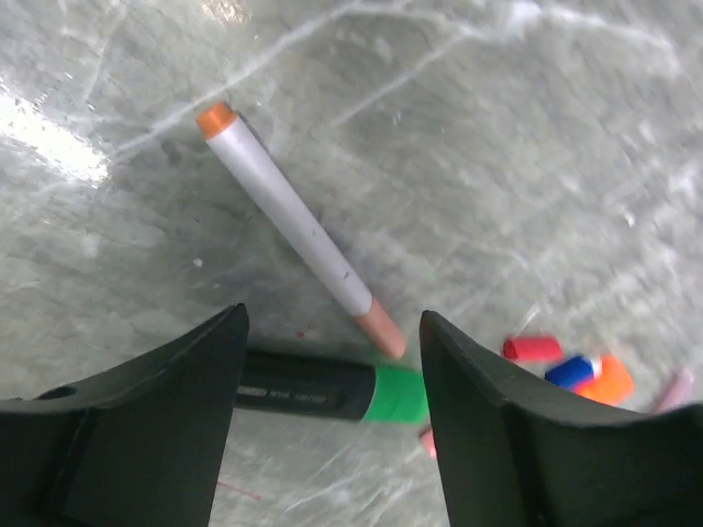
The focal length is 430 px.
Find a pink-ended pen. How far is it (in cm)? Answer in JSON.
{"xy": [227, 134], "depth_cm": 13.2}
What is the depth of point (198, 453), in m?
0.104
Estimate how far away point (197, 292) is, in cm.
15.8
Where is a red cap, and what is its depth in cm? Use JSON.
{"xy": [540, 348], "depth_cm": 22.0}
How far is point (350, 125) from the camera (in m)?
0.153
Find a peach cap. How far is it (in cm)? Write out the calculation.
Position in the image: (381, 329)
Opposite edges: (371, 339), (394, 322)
Apparent span = sqrt((394 - 371)^2 + (339 - 322)^2) = 29 px
Real span: about 1.2 cm
Depth = focal length * real span / apparent span = 430 * 1.2 / 29 = 17.8 cm
